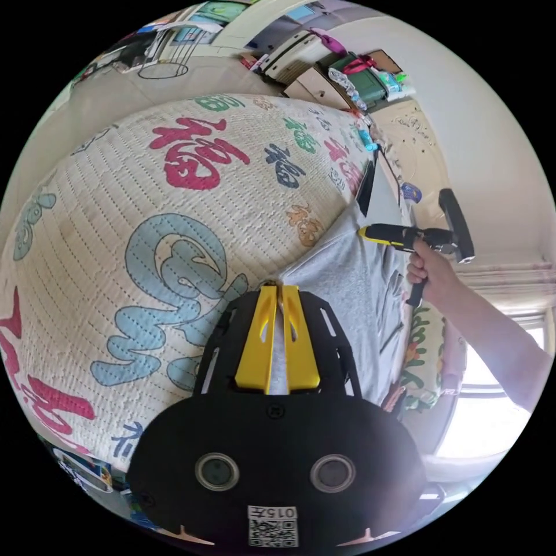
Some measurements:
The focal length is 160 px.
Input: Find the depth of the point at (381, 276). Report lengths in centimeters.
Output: 47.3 cm, roughly.
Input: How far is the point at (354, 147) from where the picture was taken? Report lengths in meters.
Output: Roughly 0.574 m from the viewpoint.
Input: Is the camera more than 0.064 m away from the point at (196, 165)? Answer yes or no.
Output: yes
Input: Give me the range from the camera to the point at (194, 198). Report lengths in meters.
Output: Roughly 0.160 m.
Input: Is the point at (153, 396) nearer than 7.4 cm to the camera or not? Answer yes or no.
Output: no
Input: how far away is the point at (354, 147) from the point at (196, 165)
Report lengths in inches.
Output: Around 31.8 in.
